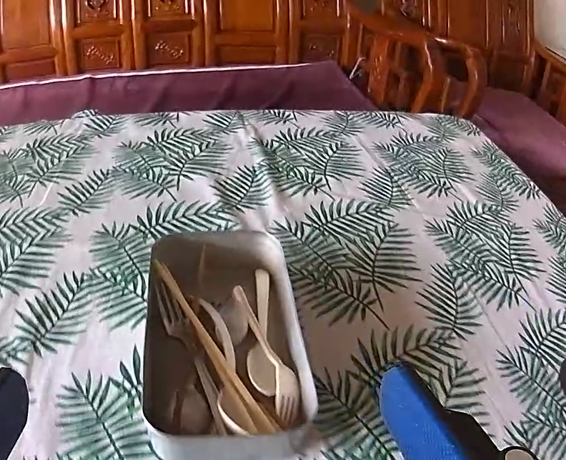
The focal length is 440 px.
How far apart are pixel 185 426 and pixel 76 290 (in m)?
0.188

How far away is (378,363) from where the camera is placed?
0.385m

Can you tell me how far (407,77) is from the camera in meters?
1.005

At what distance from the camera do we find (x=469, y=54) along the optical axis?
91.4 centimetres

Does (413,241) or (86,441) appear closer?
(86,441)

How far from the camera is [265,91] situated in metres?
1.137

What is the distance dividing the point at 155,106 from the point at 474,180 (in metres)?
0.745

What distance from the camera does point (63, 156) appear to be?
23.76 inches

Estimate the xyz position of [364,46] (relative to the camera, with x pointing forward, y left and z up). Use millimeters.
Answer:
(1220, -259, 542)

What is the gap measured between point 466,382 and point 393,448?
0.106m

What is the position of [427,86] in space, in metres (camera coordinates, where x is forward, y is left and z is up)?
(0.904, -0.327, 0.312)

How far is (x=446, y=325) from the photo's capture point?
1.403 ft

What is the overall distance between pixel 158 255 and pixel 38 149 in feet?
1.239

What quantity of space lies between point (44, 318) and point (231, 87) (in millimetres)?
898

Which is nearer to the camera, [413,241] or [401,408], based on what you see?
[401,408]

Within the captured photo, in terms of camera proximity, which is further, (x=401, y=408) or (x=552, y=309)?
(x=552, y=309)

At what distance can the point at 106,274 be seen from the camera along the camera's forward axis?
1.404 ft

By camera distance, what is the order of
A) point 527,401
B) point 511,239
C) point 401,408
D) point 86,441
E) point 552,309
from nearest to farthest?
point 401,408 → point 86,441 → point 527,401 → point 552,309 → point 511,239

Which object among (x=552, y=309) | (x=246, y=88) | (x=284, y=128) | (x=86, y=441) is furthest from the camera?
(x=246, y=88)

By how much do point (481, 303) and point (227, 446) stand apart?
330mm

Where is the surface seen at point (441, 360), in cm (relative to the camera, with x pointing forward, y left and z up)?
(39.4, -15.6, -12.2)

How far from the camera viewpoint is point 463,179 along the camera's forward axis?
673mm

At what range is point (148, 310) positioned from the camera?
337 millimetres
